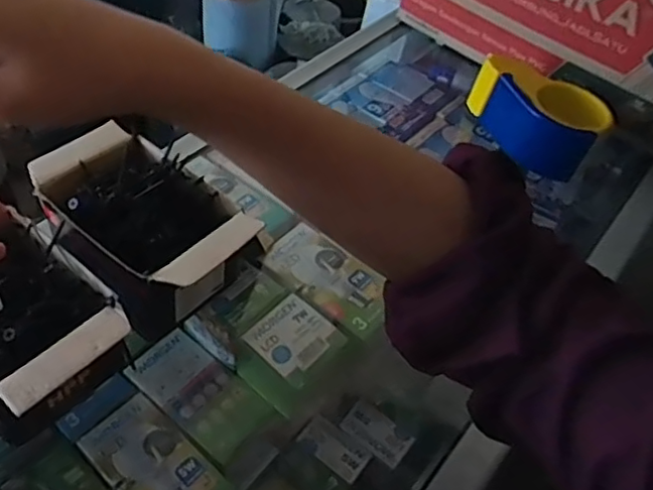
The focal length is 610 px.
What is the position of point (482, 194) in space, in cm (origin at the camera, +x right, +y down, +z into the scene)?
(7.5, -2.5, 30.8)

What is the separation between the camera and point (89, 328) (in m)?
0.349

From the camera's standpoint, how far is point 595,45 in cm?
65.1

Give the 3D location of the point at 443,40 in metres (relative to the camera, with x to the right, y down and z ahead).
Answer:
(0.146, -0.258, 0.789)

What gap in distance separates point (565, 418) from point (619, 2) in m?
0.492

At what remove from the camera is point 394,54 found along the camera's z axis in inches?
39.08

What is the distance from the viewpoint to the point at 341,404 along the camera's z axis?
582 millimetres

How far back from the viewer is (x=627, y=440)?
0.259 metres

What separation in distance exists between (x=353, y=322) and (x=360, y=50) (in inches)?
21.19

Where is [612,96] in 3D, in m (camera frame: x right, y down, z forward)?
(0.296, -0.156, 0.671)

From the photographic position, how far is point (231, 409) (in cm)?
48.8

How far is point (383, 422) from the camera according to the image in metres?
0.570

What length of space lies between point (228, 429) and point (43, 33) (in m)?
0.347

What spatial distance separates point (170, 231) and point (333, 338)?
15.4cm

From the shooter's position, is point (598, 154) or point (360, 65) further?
point (360, 65)

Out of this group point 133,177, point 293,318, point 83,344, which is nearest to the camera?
point 83,344

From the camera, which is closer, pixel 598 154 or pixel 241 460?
pixel 241 460

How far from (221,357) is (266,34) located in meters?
0.675

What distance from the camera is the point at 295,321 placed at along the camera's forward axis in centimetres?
48.2

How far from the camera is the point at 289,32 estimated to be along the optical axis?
1.079 meters

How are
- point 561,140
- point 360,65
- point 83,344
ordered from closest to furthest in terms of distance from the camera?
point 83,344, point 561,140, point 360,65

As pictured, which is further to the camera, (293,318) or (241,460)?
(241,460)

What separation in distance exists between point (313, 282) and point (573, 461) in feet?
0.875
